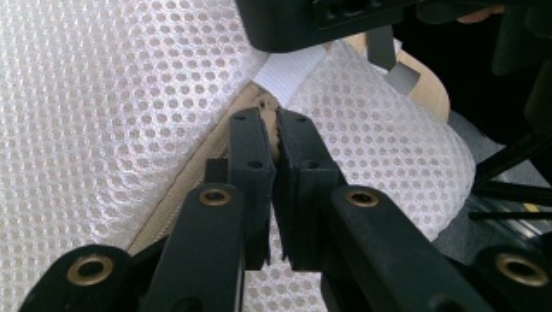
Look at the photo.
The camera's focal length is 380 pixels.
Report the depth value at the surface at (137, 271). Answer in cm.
6.4
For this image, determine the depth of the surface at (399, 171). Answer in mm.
144
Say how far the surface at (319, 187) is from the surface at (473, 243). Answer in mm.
1229
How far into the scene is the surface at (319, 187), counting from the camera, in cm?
8.3
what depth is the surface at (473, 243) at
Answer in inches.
45.2
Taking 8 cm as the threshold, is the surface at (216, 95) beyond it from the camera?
yes
